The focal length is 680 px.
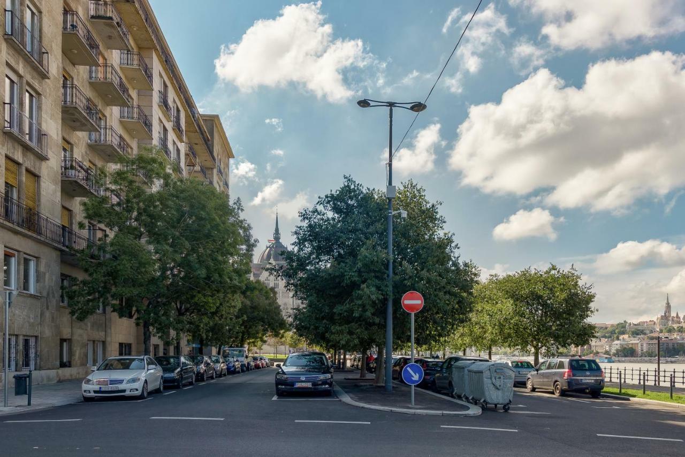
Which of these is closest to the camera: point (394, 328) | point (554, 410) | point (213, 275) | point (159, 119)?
point (554, 410)

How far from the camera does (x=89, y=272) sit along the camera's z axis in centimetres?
2975

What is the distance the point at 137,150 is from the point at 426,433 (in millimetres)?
35662

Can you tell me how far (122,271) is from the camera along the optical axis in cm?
2767

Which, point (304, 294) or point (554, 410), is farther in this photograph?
point (304, 294)

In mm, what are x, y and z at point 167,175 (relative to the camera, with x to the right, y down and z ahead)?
(-8021, -2437, 31344)

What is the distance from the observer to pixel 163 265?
30234 millimetres

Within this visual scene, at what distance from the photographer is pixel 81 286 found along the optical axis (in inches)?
1227

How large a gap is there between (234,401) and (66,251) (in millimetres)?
14627

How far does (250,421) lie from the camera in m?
14.0

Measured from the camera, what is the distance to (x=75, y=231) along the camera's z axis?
1303 inches

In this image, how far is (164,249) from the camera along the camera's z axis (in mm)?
28938

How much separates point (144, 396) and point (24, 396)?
3.86 metres

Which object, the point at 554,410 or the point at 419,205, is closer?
the point at 554,410

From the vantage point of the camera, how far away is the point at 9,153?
2547cm

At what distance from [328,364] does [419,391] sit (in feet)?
12.2

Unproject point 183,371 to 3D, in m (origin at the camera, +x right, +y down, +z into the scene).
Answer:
(-6.62, 5.93, 28.47)

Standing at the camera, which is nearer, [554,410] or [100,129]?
[554,410]

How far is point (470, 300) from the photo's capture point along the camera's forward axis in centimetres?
2730

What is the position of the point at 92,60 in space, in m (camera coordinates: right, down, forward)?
(-12.03, -8.07, 32.94)

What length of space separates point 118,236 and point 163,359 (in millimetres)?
5530

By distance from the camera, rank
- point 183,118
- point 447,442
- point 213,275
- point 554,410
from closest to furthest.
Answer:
point 447,442 → point 554,410 → point 213,275 → point 183,118

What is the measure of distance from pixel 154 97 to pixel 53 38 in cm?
1570
